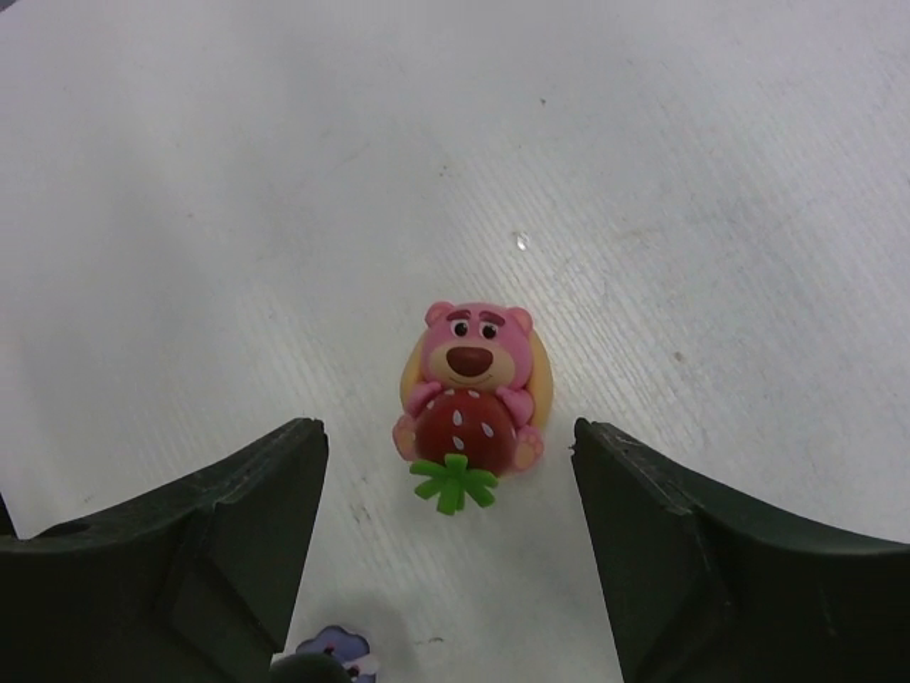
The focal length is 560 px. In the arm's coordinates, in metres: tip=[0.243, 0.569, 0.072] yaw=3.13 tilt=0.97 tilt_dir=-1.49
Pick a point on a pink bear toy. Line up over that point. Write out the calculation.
Pink bear toy: at (475, 347)
Spot straight below the gripper: (446, 409)
Error right in the image ≈ 0.007 m
Error up in the image ≈ 0.018 m
Image right, in the arm's axes = (cos(yaw), sin(yaw)) = (cos(3.13), sin(3.13)) = (-1.000, 0.012)
Image up, in the arm's axes = (-sin(yaw), cos(yaw)) = (-0.012, -1.000)
Move = error right × image right + error up × image up = 0.007 × (-1.000, 0.012) + 0.018 × (-0.012, -1.000) = (-0.007, -0.018) m
New position = tip + move = (0.243, 0.569) + (-0.007, -0.018) = (0.236, 0.551) m
Length of the move = √((-0.007)² + (-0.018)²) = 0.019 m
Lined up already (within 0.02 m)? 0.019 < 0.02, so yes
